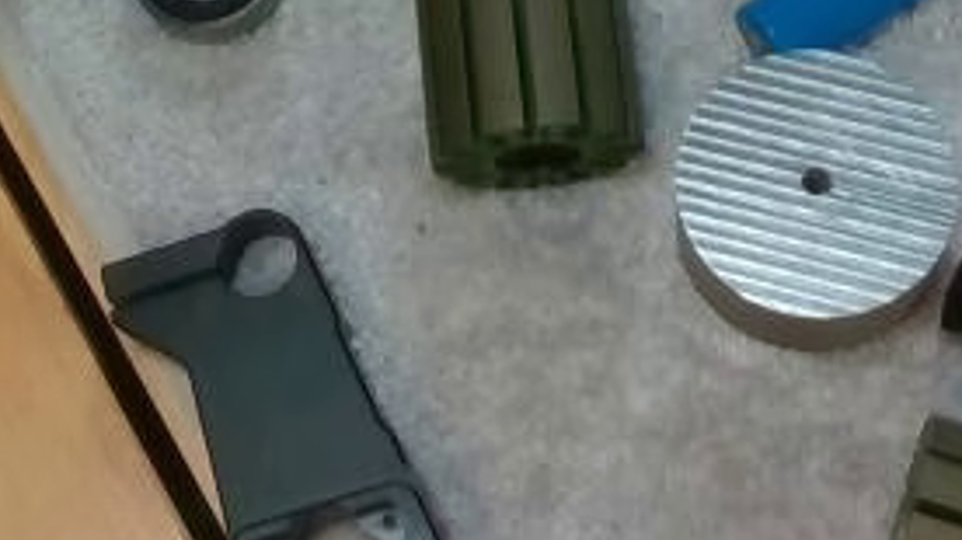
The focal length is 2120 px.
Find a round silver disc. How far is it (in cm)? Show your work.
Pixel: (820, 186)
Opposite edges: (819, 54), (819, 346)
Apparent size = 346 − 54 = 292 px
Physical size ≈ 5.2 cm
Distance = focal length × physical size / apparent size = 2120 × 5.2 / 292 = 37.8 cm
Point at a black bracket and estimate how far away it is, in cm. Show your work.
Pixel: (231, 301)
Opposite edges: (219, 494), (385, 429)
Apparent size = √((385 − 219)² + (494 − 429)²) = 178 px
Physical size ≈ 3.2 cm
Distance = focal length × physical size / apparent size = 2120 × 3.2 / 178 = 38.1 cm
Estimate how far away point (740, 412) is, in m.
0.39
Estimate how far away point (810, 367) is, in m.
0.39
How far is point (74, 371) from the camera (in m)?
0.41
